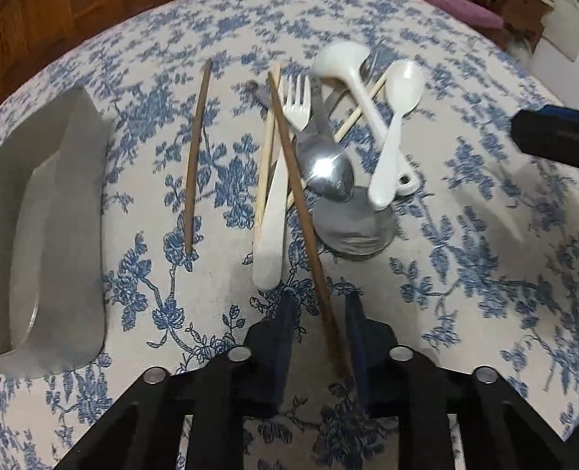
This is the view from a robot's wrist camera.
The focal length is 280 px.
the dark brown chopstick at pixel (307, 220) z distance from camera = 15 cm
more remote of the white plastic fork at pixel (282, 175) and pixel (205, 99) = pixel (205, 99)
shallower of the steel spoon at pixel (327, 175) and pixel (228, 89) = the steel spoon at pixel (327, 175)
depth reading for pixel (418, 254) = 14 cm
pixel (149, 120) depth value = 21 cm
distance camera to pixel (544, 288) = 12 cm
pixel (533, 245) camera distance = 13 cm
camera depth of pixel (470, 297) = 12 cm
